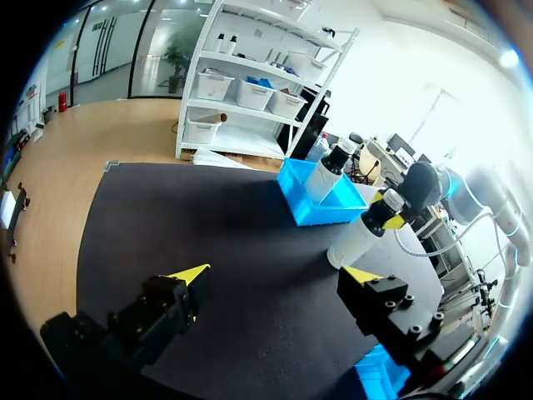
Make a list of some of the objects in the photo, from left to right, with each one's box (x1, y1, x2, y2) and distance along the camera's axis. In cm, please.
- white metal shelf: [182, 124, 285, 160]; 159.0 cm
- white plastic bin: [183, 118, 222, 144]; 129.1 cm
- white metal shelf: [187, 92, 301, 128]; 119.1 cm
- cardboard tube: [196, 113, 227, 123]; 123.7 cm
- white plastic bin: [197, 72, 235, 101]; 107.1 cm
- white metal shelf: [200, 51, 321, 92]; 103.9 cm
- white plastic bin: [237, 78, 276, 111]; 119.1 cm
- white plastic bin: [268, 91, 307, 119]; 132.5 cm
- blue plastic bin: [276, 158, 367, 226]; 52.2 cm
- white plastic bin: [286, 52, 327, 82]; 110.4 cm
- white bottle: [305, 138, 356, 203]; 36.5 cm
- clear plastic bottle: [305, 133, 329, 162]; 197.7 cm
- white bottle: [326, 189, 405, 269]; 30.5 cm
- computer monitor: [387, 133, 416, 157]; 234.2 cm

